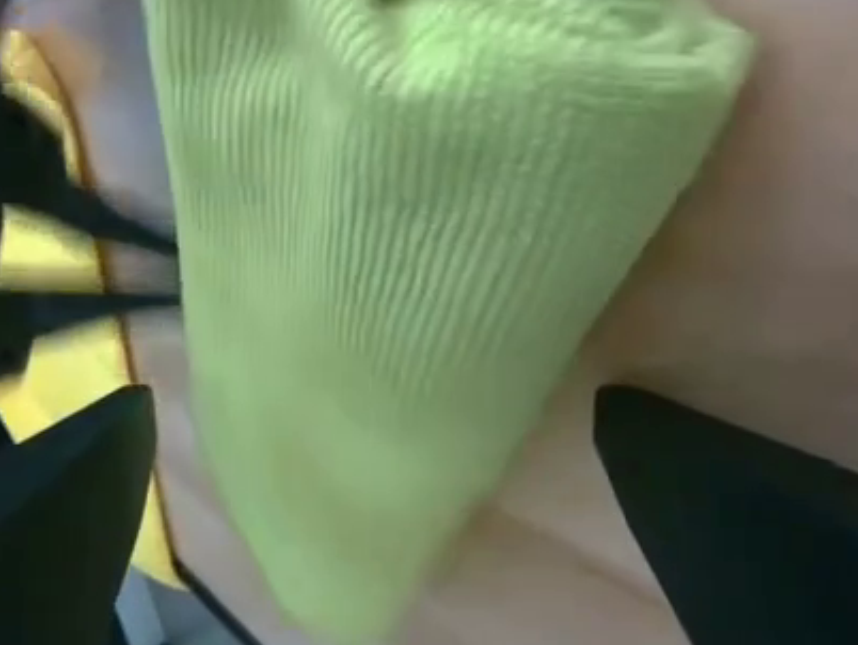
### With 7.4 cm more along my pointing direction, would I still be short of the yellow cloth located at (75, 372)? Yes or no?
yes

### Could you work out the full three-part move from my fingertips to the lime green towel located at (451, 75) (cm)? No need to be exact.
0 cm to the right / 5 cm up / 1 cm back

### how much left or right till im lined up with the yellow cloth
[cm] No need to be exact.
12 cm to the left

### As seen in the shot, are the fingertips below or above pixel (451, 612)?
above

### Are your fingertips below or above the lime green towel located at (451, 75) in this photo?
below

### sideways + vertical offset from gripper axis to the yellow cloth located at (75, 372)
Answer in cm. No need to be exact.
12 cm to the left / 8 cm down

